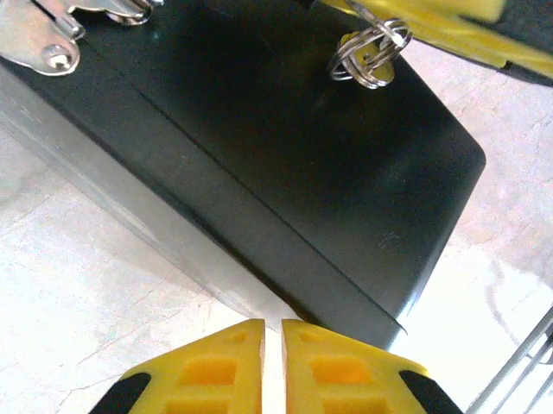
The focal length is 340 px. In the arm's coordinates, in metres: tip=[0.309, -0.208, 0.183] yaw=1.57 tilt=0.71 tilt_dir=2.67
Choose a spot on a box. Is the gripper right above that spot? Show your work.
Box: pixel (285, 172)
Spot straight below the gripper: (190, 293)
Gap right in the image: about 0.001 m
Gap up in the image: about 0.045 m
Image right, in the arm's axes = (cos(yaw), sin(yaw)) = (cos(1.57), sin(1.57)) = (0.001, 1.000)
Image up, in the arm's axes = (-sin(yaw), cos(yaw)) = (-1.000, 0.001)
Move = gap right * image right + gap up * image up = 0.001 * (0.001, 1.000) + 0.045 * (-1.000, 0.001) = (-0.045, 0.001) m
Target = tip + move = (0.309, -0.208) + (-0.045, 0.001) = (0.264, -0.207) m
Length of the move = sqrt((-0.045)^2 + 0.001^2) = 0.045 m
Lined up (within 0.02 m)? 0.045 >= 0.02, so no
